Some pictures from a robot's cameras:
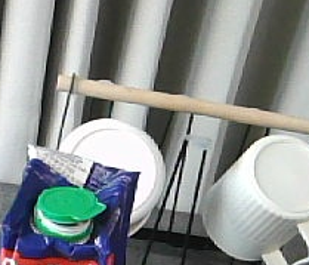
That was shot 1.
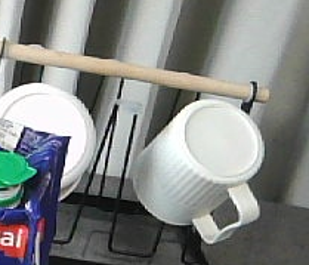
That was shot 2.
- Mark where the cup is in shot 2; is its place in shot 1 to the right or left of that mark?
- Right
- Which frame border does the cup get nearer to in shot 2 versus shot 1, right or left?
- Left
